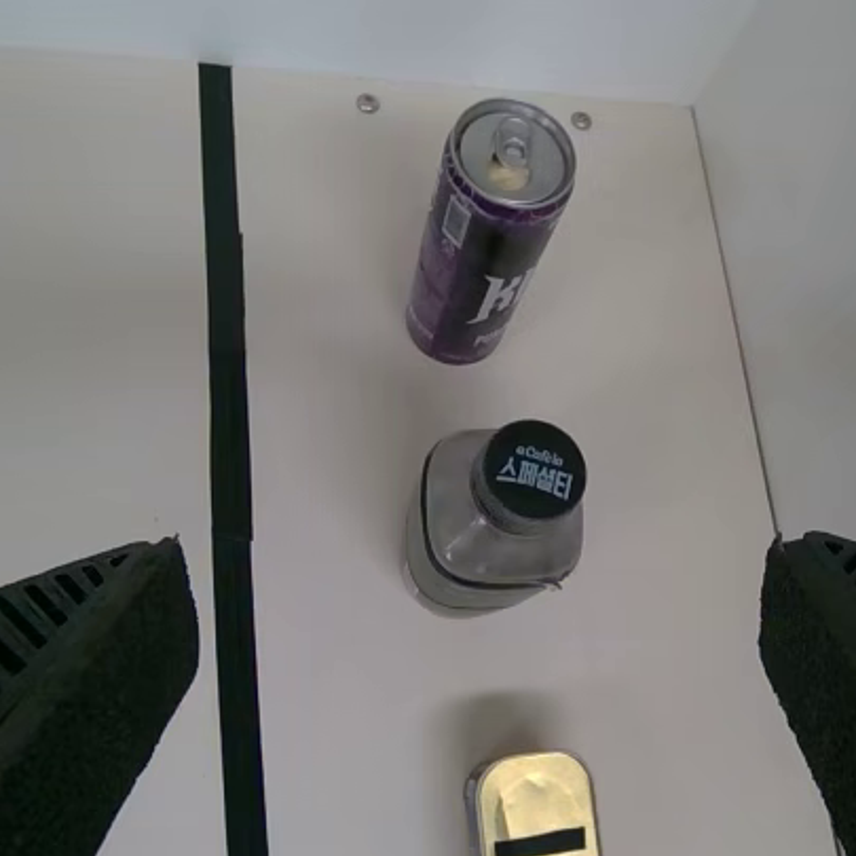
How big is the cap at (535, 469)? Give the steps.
Physical span ≈ 4.0 cm
Edge pixels: (478, 491), (579, 453)
Span in pixels = √((579 - 478)² + (491 - 453)²) = 108 px
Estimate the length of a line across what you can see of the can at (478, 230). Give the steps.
Physical span ≈ 5.6 cm
Edge pixels: (427, 218), (544, 246)
Span in pixels = √((544 - 427)² + (246 - 218)²) = 120 px
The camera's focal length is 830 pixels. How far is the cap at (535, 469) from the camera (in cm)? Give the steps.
Depth = focal length · physical span / span in pixels = 830 · 4.0 / 108 = 30.7 cm
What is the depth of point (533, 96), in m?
0.547
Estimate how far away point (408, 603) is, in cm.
43.7
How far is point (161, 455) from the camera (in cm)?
42.4
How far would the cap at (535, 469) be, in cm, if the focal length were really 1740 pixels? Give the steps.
Depth = focal length · physical span / span in pixels = 1740 · 4.0 / 108 = 64.4 cm
